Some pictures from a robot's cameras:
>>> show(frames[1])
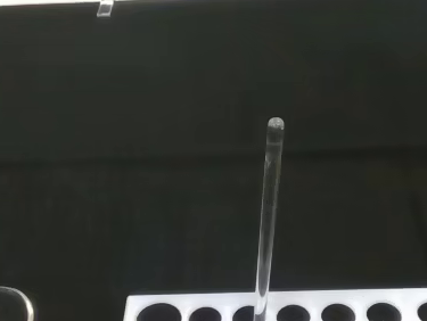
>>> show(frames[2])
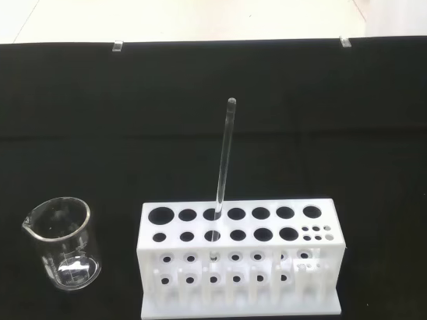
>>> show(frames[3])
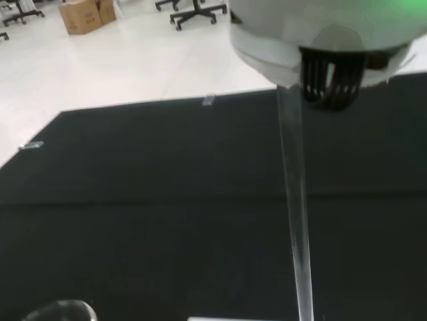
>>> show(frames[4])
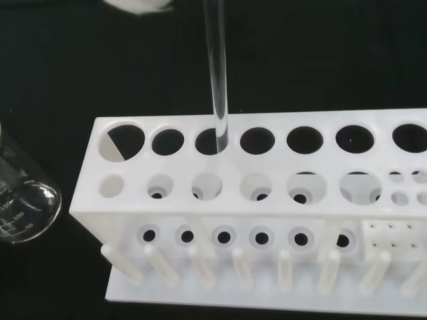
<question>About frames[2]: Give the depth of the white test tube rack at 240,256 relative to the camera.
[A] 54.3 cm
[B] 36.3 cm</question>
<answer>A</answer>
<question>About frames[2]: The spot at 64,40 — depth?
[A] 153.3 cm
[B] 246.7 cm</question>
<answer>B</answer>
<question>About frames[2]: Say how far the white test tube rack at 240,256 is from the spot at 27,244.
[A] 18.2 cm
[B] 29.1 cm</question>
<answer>B</answer>
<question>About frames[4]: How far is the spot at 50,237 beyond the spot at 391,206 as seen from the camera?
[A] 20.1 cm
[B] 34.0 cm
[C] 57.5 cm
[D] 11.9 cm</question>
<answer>D</answer>
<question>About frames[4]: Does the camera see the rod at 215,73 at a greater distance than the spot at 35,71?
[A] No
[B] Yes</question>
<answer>A</answer>
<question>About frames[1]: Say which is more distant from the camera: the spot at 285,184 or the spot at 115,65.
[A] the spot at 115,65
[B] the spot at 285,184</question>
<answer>A</answer>
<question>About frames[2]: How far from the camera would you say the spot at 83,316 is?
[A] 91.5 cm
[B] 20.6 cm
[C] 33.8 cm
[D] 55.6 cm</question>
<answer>D</answer>
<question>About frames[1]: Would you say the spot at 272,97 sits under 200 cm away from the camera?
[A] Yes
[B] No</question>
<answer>A</answer>
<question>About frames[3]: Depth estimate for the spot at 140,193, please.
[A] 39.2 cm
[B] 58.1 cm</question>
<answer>B</answer>
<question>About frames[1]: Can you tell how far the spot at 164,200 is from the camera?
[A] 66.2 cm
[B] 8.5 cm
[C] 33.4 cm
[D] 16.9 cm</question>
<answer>A</answer>
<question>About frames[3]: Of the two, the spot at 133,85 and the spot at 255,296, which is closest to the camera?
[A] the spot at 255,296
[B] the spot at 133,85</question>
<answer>A</answer>
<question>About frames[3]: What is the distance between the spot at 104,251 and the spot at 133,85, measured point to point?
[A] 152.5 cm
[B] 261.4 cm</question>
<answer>B</answer>
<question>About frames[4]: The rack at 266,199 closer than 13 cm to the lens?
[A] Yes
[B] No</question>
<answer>B</answer>
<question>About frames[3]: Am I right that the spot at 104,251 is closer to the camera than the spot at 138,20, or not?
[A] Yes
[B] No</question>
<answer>A</answer>
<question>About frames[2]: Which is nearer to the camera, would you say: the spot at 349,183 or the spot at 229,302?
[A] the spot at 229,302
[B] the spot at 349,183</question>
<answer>A</answer>
